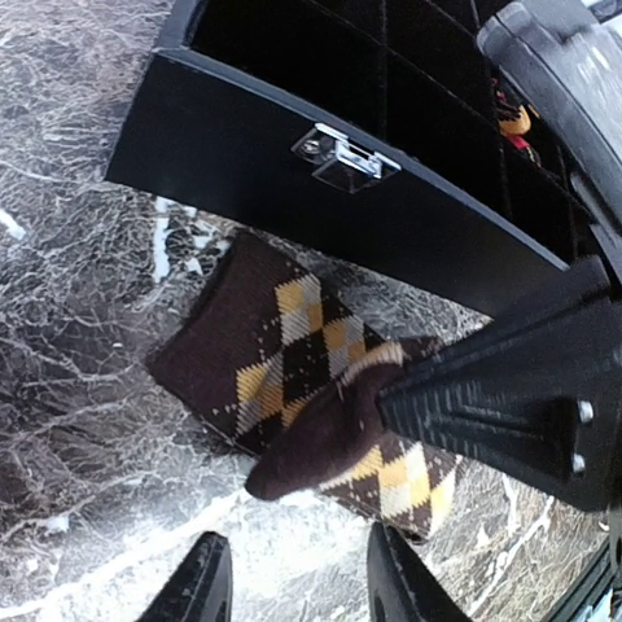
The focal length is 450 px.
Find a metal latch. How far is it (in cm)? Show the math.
Location: (347, 167)
Endpoints: (301, 140), (377, 181)
Apparent size = √((377 - 301)² + (181 - 140)²) = 86 px
Actual size ≈ 2.5 cm
Depth = focal length · actual size / apparent size = 450 · 2.5 / 86 = 13.1 cm
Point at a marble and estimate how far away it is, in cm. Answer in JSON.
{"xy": [55, 485], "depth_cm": 13.1}
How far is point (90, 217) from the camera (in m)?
0.153
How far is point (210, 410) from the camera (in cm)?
15.8
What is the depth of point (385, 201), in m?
0.152
